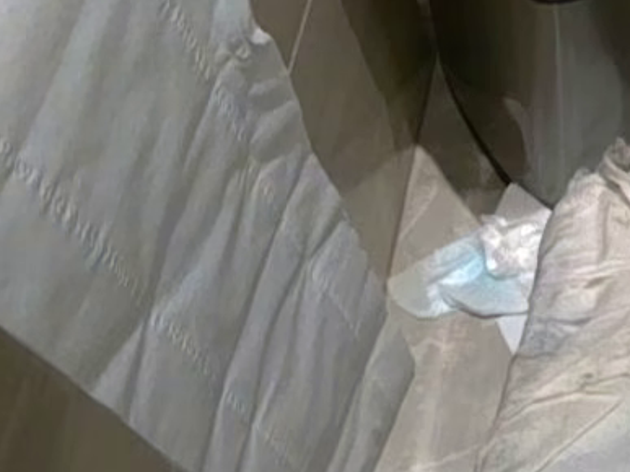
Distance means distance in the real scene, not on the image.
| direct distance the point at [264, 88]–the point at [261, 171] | 0.02 metres |
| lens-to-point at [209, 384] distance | 0.28 metres |
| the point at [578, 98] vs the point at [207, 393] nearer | the point at [207, 393] |
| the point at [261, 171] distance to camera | 0.29 metres |
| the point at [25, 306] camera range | 0.20 metres |
